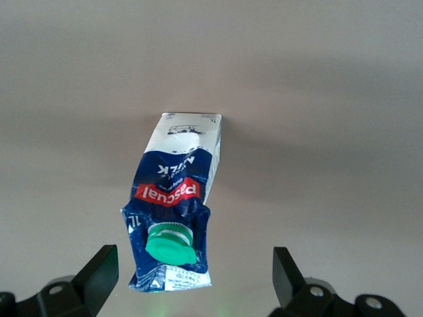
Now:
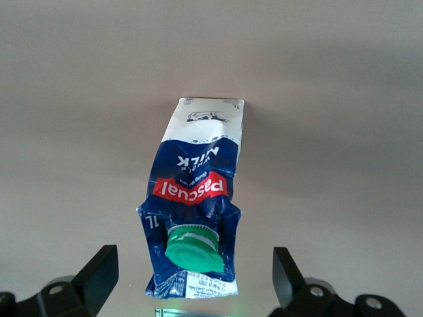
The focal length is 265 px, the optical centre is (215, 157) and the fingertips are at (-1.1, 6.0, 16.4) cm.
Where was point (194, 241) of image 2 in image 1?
[171, 237]
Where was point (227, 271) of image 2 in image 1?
[200, 264]
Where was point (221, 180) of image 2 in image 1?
[195, 185]
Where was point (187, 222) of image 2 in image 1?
[164, 221]
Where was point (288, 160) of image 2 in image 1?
[263, 169]
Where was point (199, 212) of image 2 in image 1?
[175, 212]
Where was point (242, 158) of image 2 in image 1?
[221, 168]
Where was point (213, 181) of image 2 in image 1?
[187, 185]
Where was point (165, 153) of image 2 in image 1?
[147, 162]
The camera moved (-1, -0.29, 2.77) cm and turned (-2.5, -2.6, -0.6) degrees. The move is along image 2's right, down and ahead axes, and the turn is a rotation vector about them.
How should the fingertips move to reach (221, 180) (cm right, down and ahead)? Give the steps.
In image 1: (195, 185)
Lens distortion: small
Corrected for the turn = (195, 185) rotated by (2.5, 2.6, 0.6) degrees = (207, 173)
Disparity in x = 207 - 221 = -14 px
Pixels from centre = 207 - 215 = -8 px
Depth = (focal length * move right - pixels from centre * move ahead) / disparity = (265 * (-1) - (-8) * 2.77) / (-14) = (-265 - (-22.16)) / (-14) = -242.84 / (-14) = 17.3 cm
Right of the camera = (x - centre x) * depth / focal length = (221 - 215) * 17.3 / 265 = 0.4 cm
Down from the camera = (y - centre y) * depth / focal length = (180 - 157) * 17.3 / 265 = 1.5 cm
From the fingertips = (right, down, depth) - fingertips = (0.4, 1.5, 17.3) - (-1.1, 6.0, 16.4) = (1.5, -4.5, 0.9) cm
Between the fingers? no
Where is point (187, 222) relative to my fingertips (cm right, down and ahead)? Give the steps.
In image 1: (164, 221)
Lens distortion: small
Corrected for the turn = (164, 221) rotated by (2.5, 2.6, 0.6) degrees = (176, 208)
Disparity in y = 208 - 222 = -14 px
Pixels from centre = 208 - 157 = 51 px
Depth = (focal length * move down - pixels from centre * move ahead) / disparity = (265 * (-0.29) - 51 * 2.77) / (-14) = (-76.85 - 141.27) / (-14) = -218.12 / (-14) = 15.6 cm
Right of the camera = (x - centre x) * depth / focal length = (187 - 215) * 15.6 / 265 = -1.6 cm
Down from the camera = (y - centre y) * depth / focal length = (222 - 157) * 15.6 / 265 = 3.8 cm
From the fingertips = (right, down, depth) - fingertips = (-1.6, 3.8, 15.6) - (-1.1, 6.0, 16.4) = (-0.5, -2.2, -0.8) cm
Between the fingers? no
